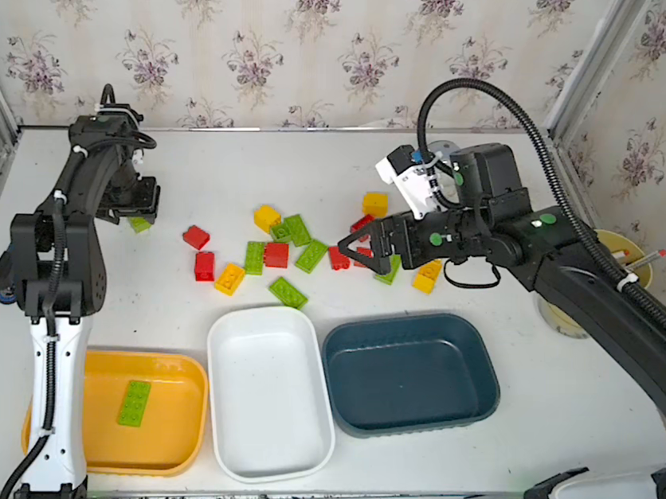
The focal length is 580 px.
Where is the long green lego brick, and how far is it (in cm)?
(136, 393), 86.7 cm
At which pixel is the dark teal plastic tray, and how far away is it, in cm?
(399, 373), 91.6 cm
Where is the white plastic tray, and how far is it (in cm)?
(272, 414), 85.6 cm
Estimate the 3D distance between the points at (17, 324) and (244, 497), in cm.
39.9
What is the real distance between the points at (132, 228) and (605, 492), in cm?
79.3
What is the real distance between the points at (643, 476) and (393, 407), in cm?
40.5
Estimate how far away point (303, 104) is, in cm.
125.6
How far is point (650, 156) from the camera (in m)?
1.031
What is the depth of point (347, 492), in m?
0.806
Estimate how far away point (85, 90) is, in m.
1.210
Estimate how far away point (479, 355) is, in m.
0.856
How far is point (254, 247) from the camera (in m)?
1.043
